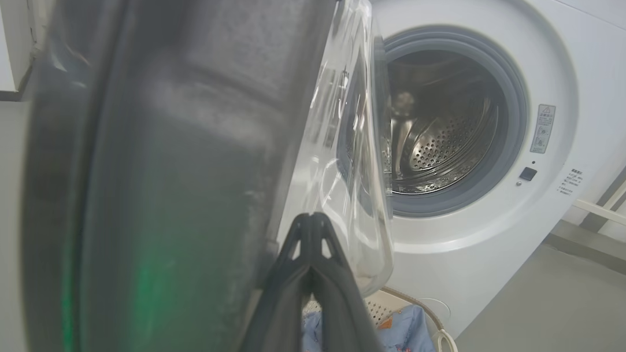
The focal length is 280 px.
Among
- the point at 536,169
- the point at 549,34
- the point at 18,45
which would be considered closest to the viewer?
the point at 549,34

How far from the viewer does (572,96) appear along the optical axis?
42.9cm

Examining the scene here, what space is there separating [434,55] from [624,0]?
0.855 ft

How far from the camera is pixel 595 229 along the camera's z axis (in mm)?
1418

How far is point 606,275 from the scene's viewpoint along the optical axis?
1.21 meters

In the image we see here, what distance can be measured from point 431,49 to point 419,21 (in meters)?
0.05

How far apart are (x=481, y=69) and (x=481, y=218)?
0.28 m

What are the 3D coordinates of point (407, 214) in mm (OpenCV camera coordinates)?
(195, 81, 577)

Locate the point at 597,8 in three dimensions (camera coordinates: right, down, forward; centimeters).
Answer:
(39.8, -23.6, 37.9)

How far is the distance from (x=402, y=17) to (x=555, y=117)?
0.30 meters

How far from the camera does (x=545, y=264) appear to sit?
1.16 m

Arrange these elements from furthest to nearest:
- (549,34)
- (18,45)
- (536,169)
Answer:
(18,45)
(536,169)
(549,34)

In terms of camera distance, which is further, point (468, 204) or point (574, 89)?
point (468, 204)

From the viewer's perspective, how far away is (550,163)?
480 millimetres

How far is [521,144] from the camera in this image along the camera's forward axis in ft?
1.58

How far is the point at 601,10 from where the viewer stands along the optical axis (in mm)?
378

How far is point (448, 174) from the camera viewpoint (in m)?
0.54

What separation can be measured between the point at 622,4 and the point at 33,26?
2255 mm

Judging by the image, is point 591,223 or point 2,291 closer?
point 2,291

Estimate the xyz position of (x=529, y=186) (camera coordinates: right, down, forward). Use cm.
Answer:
(39.7, 1.9, 50.4)

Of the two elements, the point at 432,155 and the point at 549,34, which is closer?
the point at 549,34

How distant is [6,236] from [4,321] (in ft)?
0.81

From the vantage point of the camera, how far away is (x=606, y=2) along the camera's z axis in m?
0.37
